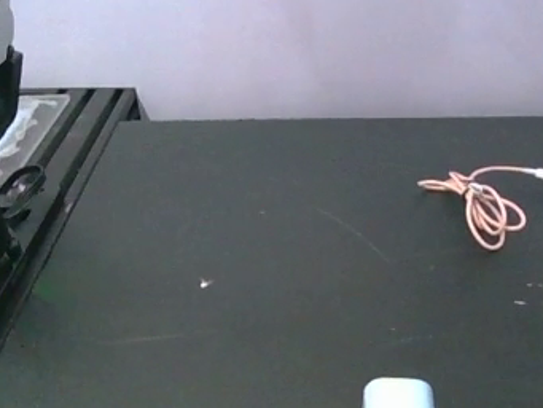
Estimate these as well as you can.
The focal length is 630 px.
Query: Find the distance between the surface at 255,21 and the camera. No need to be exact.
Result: 649 mm
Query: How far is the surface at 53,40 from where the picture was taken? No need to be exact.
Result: 674 mm
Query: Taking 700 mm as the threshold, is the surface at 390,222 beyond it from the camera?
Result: no
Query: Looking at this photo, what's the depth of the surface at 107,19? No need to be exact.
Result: 659 mm
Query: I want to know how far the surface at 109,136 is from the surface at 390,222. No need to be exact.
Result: 285 mm
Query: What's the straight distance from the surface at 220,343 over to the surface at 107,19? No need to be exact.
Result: 420 mm
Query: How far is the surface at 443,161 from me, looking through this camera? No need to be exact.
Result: 531 mm
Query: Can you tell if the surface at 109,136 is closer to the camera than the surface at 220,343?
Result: no
